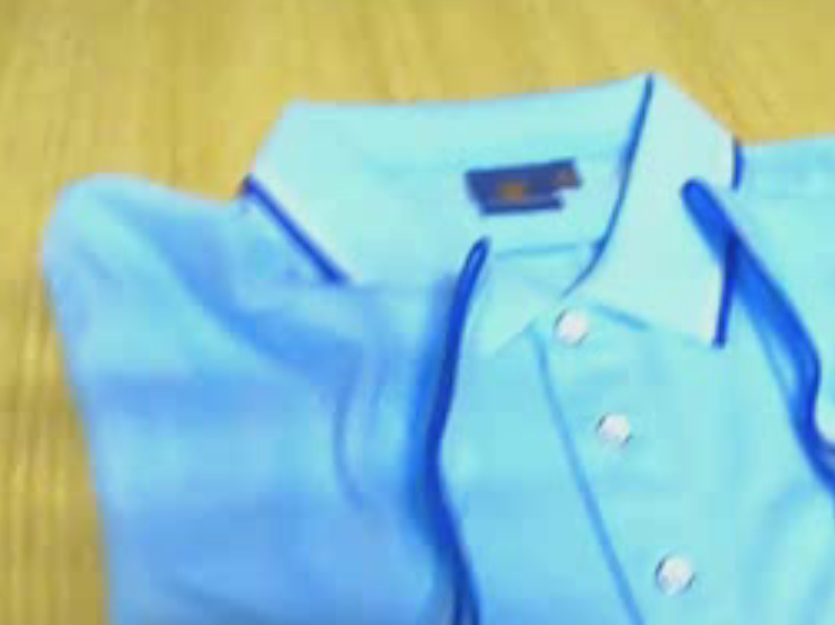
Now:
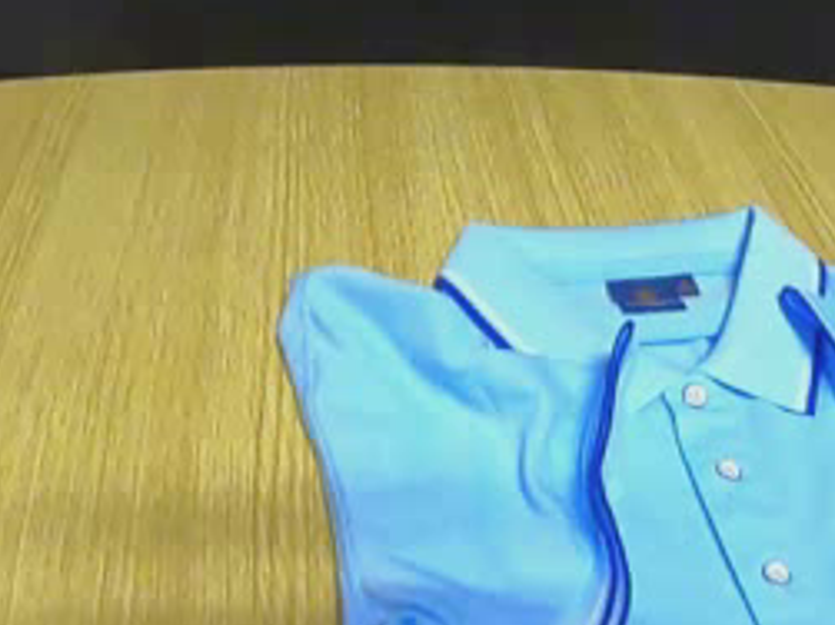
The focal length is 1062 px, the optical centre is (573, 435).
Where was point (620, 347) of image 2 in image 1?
[474, 267]
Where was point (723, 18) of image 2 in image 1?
out of view
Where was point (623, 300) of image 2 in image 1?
[484, 198]
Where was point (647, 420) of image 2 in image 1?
[508, 365]
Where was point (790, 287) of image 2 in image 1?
[695, 177]
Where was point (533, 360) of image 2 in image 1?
[360, 292]
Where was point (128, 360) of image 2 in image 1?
out of view
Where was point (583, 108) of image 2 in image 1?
out of view
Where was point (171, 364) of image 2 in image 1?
out of view
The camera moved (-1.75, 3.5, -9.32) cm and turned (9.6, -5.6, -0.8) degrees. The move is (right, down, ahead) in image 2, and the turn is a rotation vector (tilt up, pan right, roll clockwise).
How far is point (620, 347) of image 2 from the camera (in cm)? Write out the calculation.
Same point in image 1: (474, 267)
Lens distortion: too large to triangulate
Depth by eye ≈ 42.9 cm
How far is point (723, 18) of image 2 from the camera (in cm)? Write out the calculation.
Same point in image 1: out of view, so can't triangulate
Depth by eye ≈ 57.0 cm
